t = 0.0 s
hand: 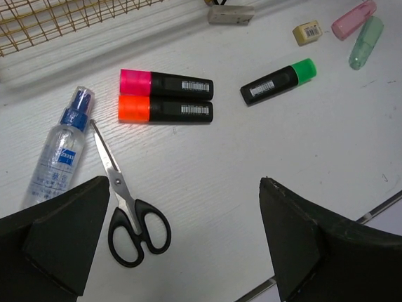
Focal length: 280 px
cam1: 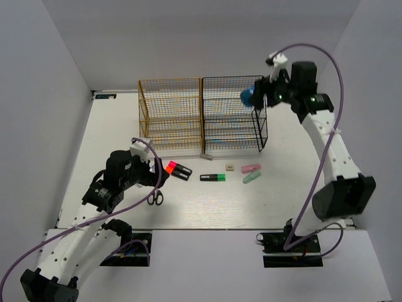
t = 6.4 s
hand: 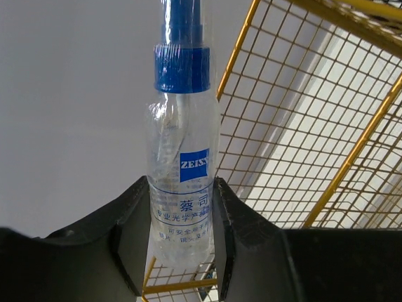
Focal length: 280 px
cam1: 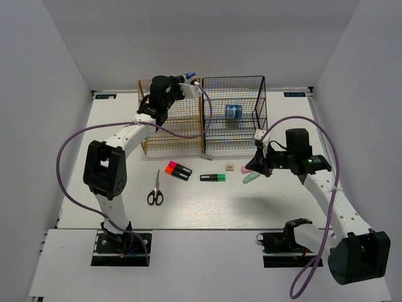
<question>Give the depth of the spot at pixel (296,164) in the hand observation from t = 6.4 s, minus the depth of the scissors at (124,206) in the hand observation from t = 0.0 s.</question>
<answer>0.118 m</answer>
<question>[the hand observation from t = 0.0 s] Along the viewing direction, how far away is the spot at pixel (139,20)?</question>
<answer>0.314 m</answer>
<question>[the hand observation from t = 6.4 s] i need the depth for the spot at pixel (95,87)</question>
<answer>0.316 m</answer>
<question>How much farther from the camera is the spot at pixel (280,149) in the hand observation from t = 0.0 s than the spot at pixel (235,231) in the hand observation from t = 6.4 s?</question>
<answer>0.271 m</answer>
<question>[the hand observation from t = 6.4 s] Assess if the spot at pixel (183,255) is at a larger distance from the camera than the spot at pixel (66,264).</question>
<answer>Yes</answer>
